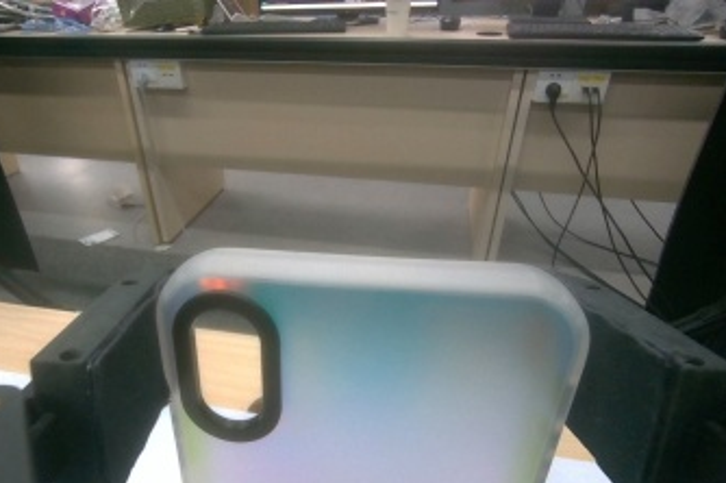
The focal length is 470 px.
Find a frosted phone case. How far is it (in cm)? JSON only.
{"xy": [424, 362], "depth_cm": 7.7}
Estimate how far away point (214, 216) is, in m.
2.044
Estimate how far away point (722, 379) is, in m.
0.067
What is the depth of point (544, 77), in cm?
123.4
